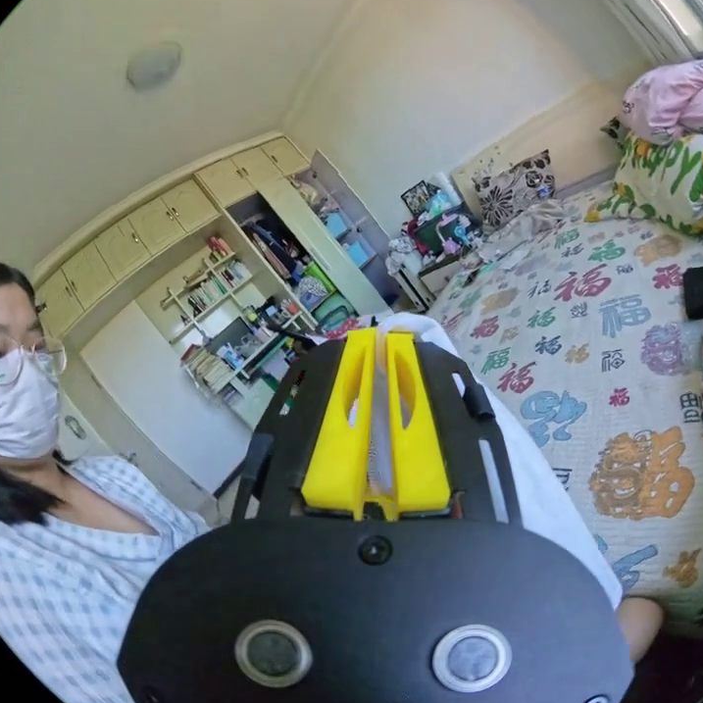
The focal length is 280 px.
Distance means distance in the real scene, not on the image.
Distance (the point at x=199, y=489, the point at x=148, y=247) ... 7.7 ft
Euclidean distance the point at x=622, y=282 to the point at x=301, y=99 ... 10.2 ft
camera range to the point at x=148, y=247 ... 6.5 ft
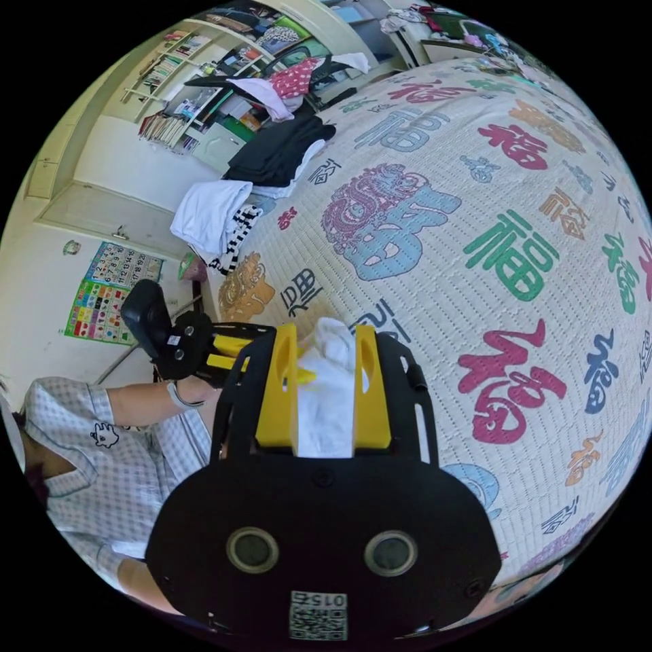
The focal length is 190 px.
Distance (the point at x=185, y=454, the point at x=477, y=319) ... 1.8 ft
Euclidean distance the point at x=243, y=315 to the point at x=192, y=346 ... 0.6 ft
camera range to the point at x=192, y=346 ... 0.5 ft
